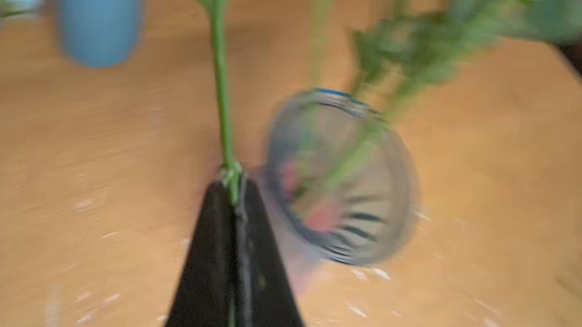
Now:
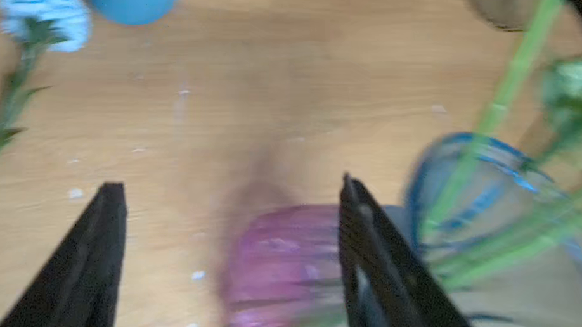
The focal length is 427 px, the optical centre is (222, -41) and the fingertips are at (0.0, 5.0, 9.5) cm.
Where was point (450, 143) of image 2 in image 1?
[297, 99]
